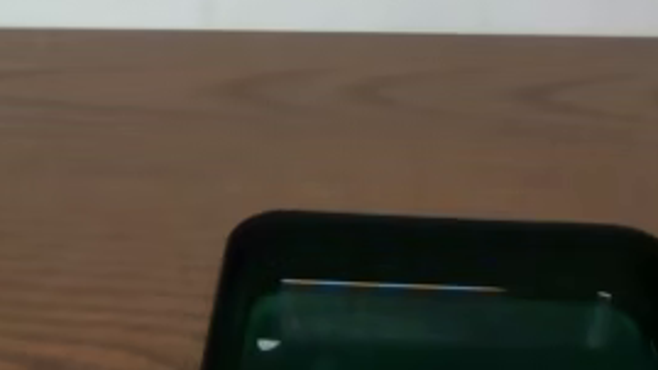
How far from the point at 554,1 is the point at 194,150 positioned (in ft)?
1.002

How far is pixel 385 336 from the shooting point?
13.28 inches

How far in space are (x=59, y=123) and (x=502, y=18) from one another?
0.333 metres

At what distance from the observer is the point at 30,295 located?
0.359 m

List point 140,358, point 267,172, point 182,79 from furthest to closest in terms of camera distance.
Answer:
point 182,79, point 267,172, point 140,358

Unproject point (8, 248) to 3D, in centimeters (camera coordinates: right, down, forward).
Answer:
(-15.7, 3.1, 38.5)

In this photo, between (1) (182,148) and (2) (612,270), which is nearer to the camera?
(2) (612,270)

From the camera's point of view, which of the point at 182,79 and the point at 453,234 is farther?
the point at 182,79

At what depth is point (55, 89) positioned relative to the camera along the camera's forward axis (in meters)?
0.523

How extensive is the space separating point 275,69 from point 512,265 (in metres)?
0.261

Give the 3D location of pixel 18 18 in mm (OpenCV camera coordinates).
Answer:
(-239, -128, 599)

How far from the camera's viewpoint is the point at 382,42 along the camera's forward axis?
59.6cm

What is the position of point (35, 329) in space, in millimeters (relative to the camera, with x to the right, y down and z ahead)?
(-126, 62, 340)

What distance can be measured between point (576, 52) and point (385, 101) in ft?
0.555

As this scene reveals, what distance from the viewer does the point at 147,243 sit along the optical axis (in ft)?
1.286

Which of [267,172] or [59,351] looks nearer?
[59,351]

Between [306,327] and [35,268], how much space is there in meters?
0.135

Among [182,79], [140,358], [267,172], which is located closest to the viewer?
[140,358]

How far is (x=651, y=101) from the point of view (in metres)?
0.531

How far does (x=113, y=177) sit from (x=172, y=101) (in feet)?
0.301

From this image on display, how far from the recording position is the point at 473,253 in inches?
13.92

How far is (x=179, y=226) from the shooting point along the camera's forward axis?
40.4 centimetres

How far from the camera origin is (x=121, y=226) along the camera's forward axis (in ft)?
1.322
